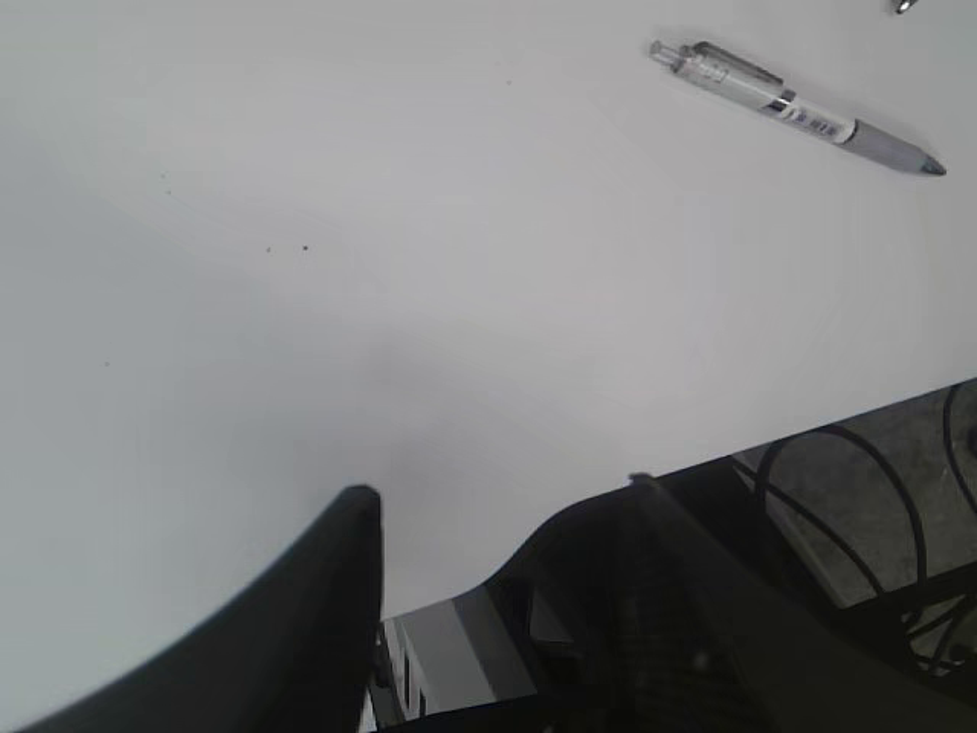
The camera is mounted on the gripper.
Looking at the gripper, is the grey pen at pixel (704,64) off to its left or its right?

right

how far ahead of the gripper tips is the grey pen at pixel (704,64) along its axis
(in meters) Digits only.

0.212

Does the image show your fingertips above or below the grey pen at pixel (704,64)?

below

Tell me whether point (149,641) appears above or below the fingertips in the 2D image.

below

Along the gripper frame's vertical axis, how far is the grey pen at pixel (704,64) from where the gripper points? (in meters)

0.068 up

